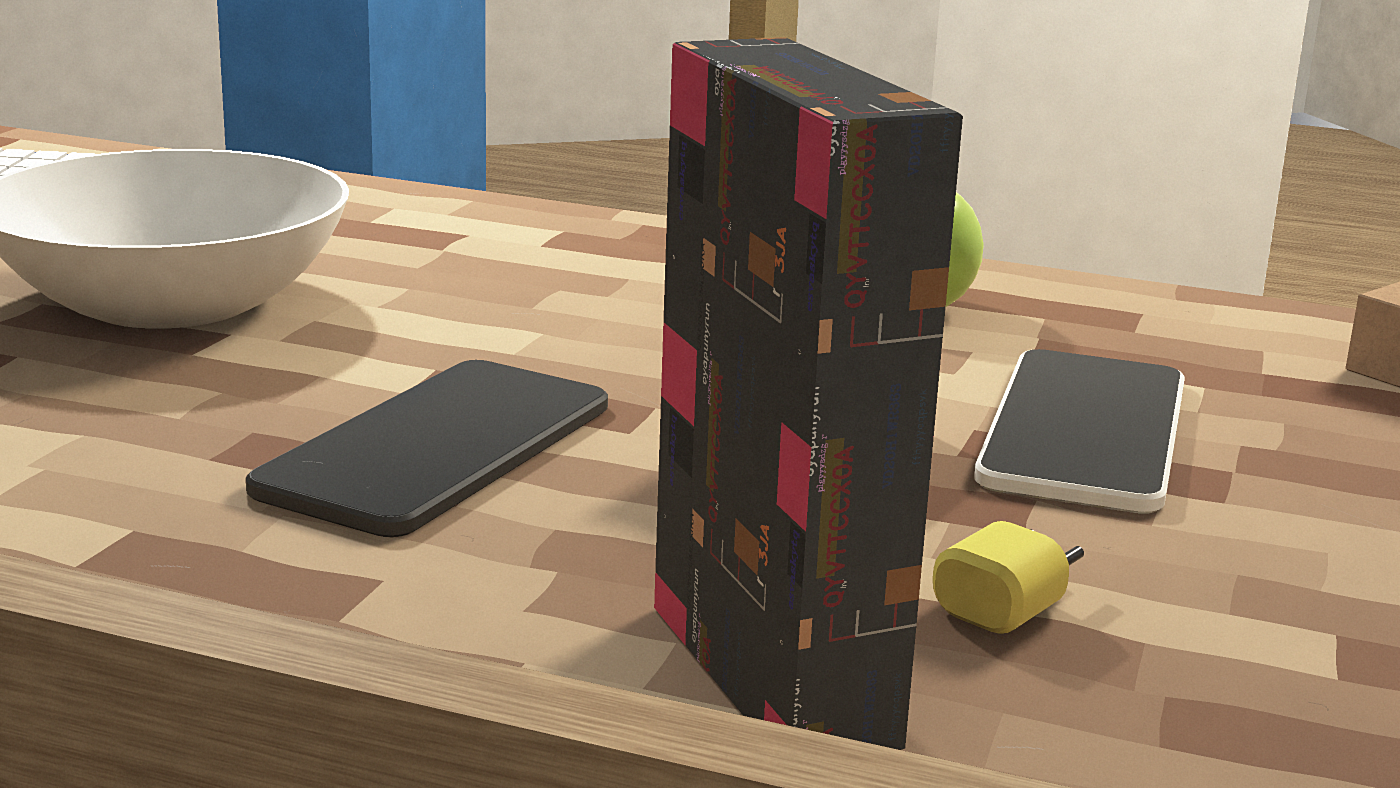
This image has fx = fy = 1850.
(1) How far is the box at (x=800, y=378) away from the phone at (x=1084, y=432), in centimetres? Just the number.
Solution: 29
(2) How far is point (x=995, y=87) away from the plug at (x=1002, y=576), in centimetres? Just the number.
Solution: 229
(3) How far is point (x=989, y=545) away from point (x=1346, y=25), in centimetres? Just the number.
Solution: 485
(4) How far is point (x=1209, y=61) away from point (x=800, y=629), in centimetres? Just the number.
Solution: 235
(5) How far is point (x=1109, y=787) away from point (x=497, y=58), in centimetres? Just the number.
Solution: 410
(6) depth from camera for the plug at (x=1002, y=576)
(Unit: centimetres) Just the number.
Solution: 60
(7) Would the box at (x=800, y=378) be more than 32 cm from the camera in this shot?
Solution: yes
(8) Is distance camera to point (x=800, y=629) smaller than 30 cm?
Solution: no
